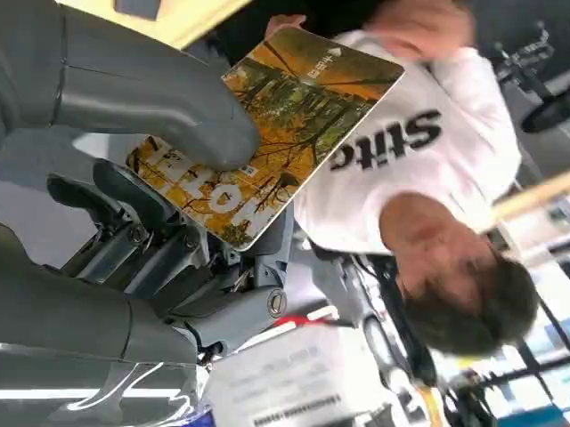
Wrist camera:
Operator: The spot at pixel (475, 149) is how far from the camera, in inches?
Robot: It's about 28.5 inches away.
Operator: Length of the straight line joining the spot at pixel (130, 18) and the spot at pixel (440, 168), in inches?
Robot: Around 22.1 inches.
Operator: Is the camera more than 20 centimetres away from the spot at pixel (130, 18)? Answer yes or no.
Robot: Yes.
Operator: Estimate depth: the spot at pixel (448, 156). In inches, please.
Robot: 28.5 inches from the camera.
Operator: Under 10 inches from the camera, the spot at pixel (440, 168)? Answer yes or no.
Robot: No.
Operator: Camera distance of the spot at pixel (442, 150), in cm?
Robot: That's 72.6 centimetres.
